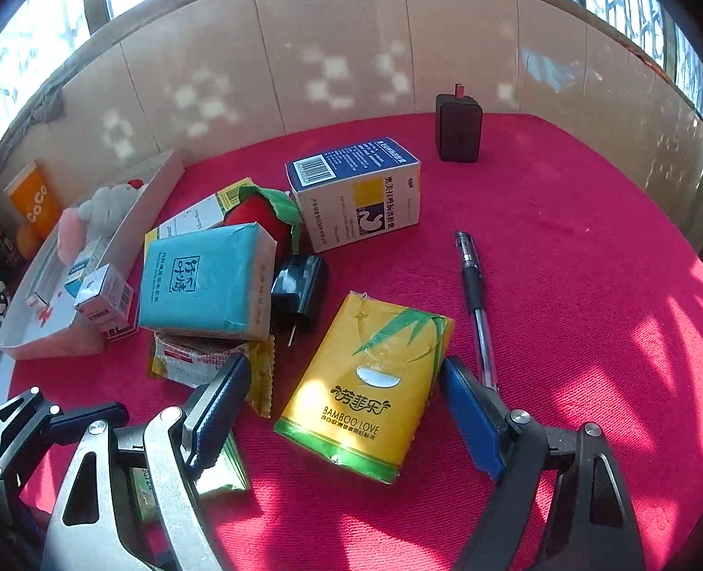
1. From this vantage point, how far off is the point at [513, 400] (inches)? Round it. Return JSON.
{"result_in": 4}
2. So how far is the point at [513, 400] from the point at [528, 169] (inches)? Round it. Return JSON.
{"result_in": 10}
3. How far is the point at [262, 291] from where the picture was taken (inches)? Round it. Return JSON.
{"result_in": 5}
